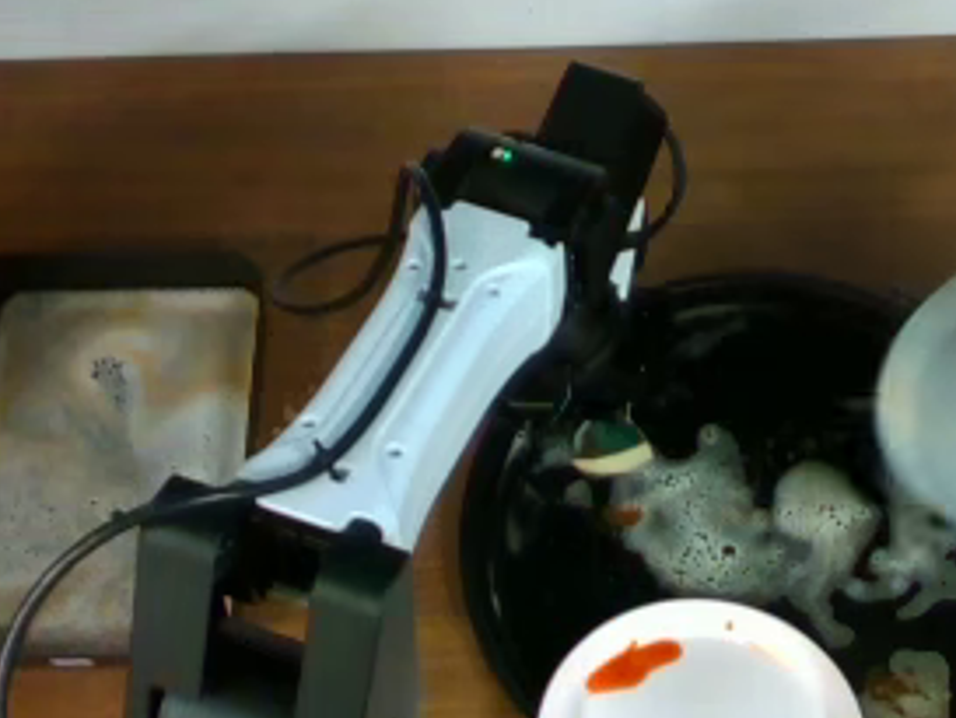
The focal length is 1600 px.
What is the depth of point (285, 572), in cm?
57.9
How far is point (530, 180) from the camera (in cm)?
66.7
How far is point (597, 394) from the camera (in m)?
0.839
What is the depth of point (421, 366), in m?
0.598
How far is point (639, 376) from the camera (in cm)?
83.9
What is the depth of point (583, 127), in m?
0.743
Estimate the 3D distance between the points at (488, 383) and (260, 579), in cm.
12.1
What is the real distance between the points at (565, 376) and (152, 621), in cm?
31.6
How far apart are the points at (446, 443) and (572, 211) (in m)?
0.117
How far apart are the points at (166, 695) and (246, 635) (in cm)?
3.6
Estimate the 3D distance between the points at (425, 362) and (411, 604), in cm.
9.7
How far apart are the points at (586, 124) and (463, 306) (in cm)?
16.5
